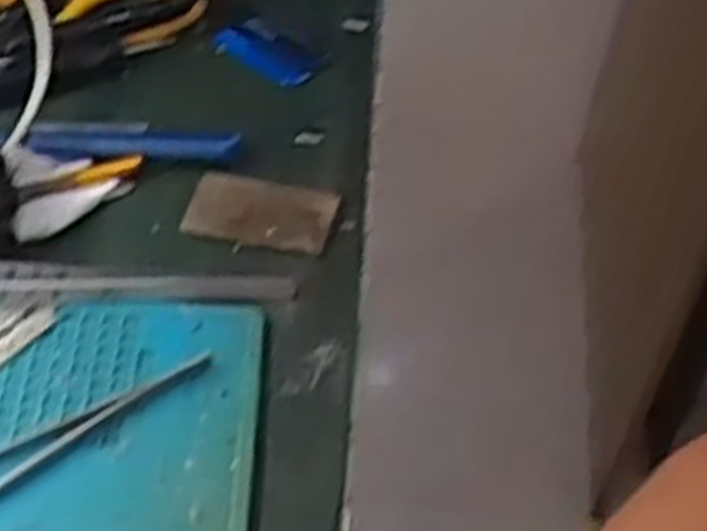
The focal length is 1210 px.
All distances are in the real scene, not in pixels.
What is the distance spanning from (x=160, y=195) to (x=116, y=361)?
0.09 meters

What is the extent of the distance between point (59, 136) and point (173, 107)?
55mm

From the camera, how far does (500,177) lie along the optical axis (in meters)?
1.93

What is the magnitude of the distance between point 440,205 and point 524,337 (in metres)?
0.26

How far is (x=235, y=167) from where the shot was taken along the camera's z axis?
52.2 centimetres

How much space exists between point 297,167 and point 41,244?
0.388ft

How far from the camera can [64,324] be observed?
454 millimetres

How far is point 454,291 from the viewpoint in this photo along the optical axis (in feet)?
6.23

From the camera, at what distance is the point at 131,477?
1.346 ft

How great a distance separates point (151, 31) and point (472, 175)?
1.35 m

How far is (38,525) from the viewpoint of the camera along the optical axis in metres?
0.39

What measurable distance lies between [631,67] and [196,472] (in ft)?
4.55

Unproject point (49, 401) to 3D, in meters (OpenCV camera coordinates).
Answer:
(-0.110, 0.049, 0.431)

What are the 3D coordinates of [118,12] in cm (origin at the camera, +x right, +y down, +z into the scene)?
(-11.3, -12.2, 58.1)

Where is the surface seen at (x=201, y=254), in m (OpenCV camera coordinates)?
(-0.061, -0.005, 0.487)

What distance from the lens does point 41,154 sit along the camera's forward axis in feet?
1.68

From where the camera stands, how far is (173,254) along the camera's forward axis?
483 millimetres

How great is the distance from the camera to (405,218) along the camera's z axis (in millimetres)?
1839
